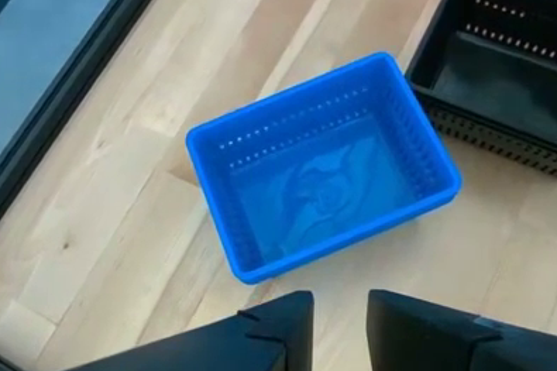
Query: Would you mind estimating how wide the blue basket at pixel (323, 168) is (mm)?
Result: 155
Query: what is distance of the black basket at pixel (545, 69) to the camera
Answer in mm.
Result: 381
